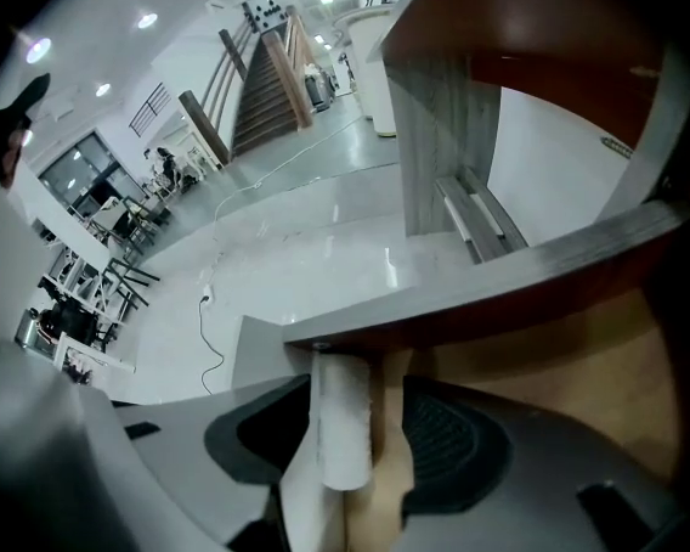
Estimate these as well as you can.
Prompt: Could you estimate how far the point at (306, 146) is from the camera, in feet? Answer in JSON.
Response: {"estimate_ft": 4.6}

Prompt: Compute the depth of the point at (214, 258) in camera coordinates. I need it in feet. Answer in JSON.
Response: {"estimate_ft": 4.4}

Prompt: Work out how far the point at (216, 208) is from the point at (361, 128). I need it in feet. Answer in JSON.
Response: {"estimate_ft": 4.4}

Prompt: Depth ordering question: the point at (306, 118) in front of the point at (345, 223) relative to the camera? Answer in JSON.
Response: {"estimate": false}

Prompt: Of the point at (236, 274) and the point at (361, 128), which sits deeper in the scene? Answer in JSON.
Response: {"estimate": "point at (361, 128)"}

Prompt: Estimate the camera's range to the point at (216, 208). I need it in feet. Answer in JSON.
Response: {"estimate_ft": 4.0}

